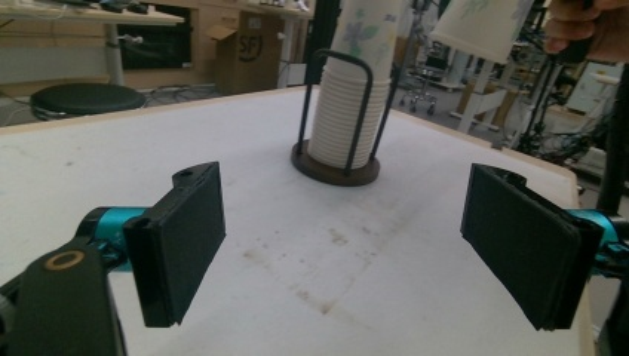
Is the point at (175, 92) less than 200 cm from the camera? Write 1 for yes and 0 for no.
0

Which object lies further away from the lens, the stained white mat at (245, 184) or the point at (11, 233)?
The stained white mat at (245, 184)

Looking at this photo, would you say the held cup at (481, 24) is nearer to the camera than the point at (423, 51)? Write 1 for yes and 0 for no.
1

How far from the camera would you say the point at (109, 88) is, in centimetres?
116.3 cm

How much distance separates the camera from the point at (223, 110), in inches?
19.8 in

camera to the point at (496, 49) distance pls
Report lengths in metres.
0.258 m

